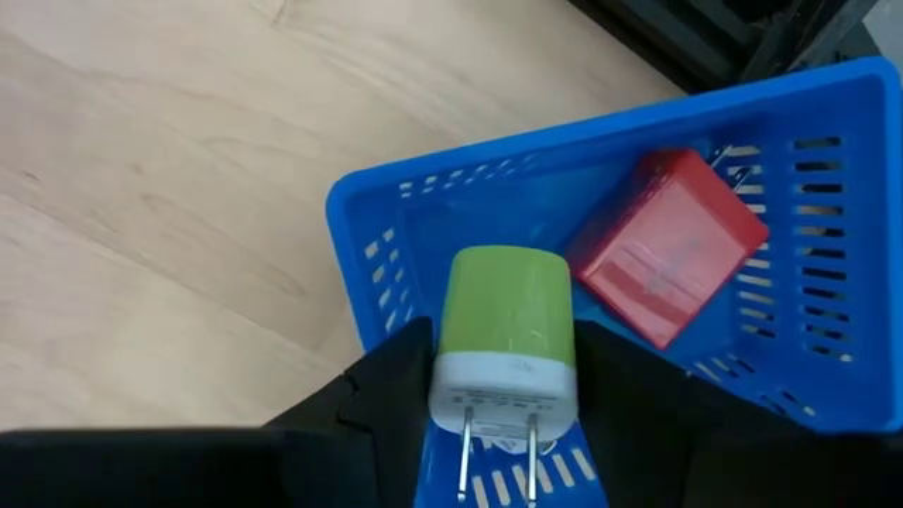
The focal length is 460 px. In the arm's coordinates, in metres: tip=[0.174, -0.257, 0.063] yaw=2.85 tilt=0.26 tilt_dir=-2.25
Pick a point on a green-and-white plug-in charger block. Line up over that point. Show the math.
Green-and-white plug-in charger block: at (504, 337)
Spot straight below the gripper: (498, 334)
Gap right in the picture ≈ -0.004 m
Gap up in the picture ≈ 0.006 m
Picture right, in the arm's axes = (cos(yaw), sin(yaw)) = (cos(2.85), sin(2.85)) = (-0.958, 0.287)
Picture up, in the arm's axes = (-sin(yaw), cos(yaw)) = (-0.287, -0.958)
Move = gap right × picture right + gap up × picture up = -0.004 × (-0.958, 0.287) + 0.006 × (-0.287, -0.958) = (0.002, -0.007) m
New position = tip + move = (0.174, -0.257) + (0.002, -0.007) = (0.176, -0.264) m
Length of the move = √(0.002² + (-0.007)²) = 0.007 m
Lined up already (within 0.02 m)? 0.007 < 0.02, so yes
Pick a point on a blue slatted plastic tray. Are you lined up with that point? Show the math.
Blue slatted plastic tray: at (792, 268)
Spot straight below the gripper: (498, 334)
Gap right in the picture ≈ 0.110 m
Gap up in the picture ≈ 0.010 m
Picture right, in the arm's axes = (cos(yaw), sin(yaw)) = (cos(2.85), sin(2.85)) = (-0.958, 0.287)
Picture up, in the arm's axes = (-sin(yaw), cos(yaw)) = (-0.287, -0.958)
Move = gap right × picture right + gap up × picture up = 0.110 × (-0.958, 0.287) + 0.010 × (-0.287, -0.958) = (-0.108, 0.022) m
New position = tip + move = (0.174, -0.257) + (-0.108, 0.022) = (0.066, -0.235) m
Length of the move = √((-0.108)² + 0.022²) = 0.110 m
Lined up (within 0.02 m)? 0.110 ≥ 0.02, so no
